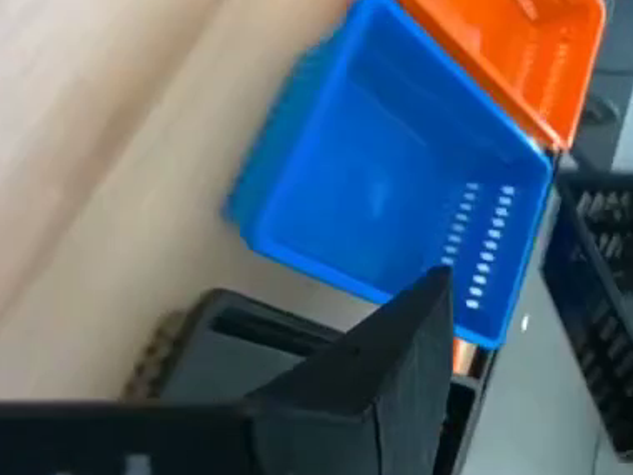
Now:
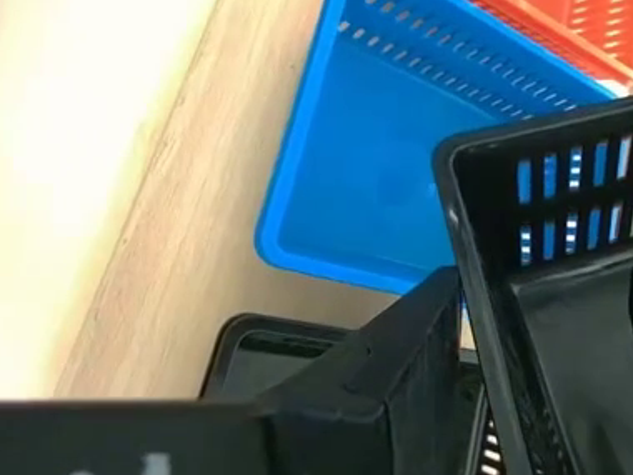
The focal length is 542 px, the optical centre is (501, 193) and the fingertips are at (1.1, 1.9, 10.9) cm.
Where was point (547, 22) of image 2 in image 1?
[506, 88]
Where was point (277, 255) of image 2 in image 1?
[264, 244]
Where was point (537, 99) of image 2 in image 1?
[485, 149]
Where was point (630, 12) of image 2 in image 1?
[564, 89]
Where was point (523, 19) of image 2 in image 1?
[491, 83]
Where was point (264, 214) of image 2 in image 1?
[254, 202]
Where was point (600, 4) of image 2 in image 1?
[541, 77]
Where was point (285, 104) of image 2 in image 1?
[268, 101]
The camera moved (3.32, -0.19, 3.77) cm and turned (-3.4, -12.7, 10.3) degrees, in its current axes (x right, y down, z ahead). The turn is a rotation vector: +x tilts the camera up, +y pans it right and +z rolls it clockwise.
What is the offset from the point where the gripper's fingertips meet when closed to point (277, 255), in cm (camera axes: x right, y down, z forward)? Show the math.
Match in image 1: (264, 244)
Lens distortion: small
Corrected for the turn = (264, 244) rotated by (3.4, 12.7, -10.3) degrees = (406, 238)
Disparity in x = 406 − 277 = 129 px
Pixels from centre = 406 − 501 = -95 px
Depth = (focal length × move right − pixels from centre × move ahead) / disparity = (542 × 3.32 − (-95) × 3.77) / 129 = (1799.44 − (-358.15)) / 129 = 2157.59 / 129 = 16.7 cm
Right of the camera = (x − centre x) × depth / focal length = (277 − 501) × 16.7 / 542 = -6.9 cm
Down from the camera = (y − centre y) × depth / focal length = (255 − 193) × 16.7 / 542 = 1.9 cm
Offset = (right, down, depth) − fingertips = (-6.9, 1.9, 16.7) − (1.1, 1.9, 10.9) = (-8.0, 0.0, 5.8) cm
Between the fingers? no
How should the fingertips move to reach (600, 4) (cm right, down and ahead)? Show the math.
Match in image 1: (541, 77)
Lens distortion: small
Corrected for the turn = (541, 77) rotated by (3.4, 12.7, -10.3) degrees = (641, 21)
Disparity in x = 641 − 600 = 41 px
Pixels from centre = 641 − 501 = 140 px
Depth = (focal length × move right − pixels from centre × move ahead) / disparity = (542 × 3.32 − 140 × 3.77) / 41 = (1799.44 − 527.8) / 41 = 1271.64 / 41 = 31.0 cm
Right of the camera = (x − centre x) × depth / focal length = (600 − 501) × 31.0 / 542 = 5.7 cm
Down from the camera = (y − centre y) × depth / focal length = (4 − 193) × 31.0 / 542 = -10.8 cm
Offset = (right, down, depth) − fingertips = (5.7, -10.8, 31.0) − (1.1, 1.9, 10.9) = (4.6, -12.7, 20.1) cm
Between the fingers? no
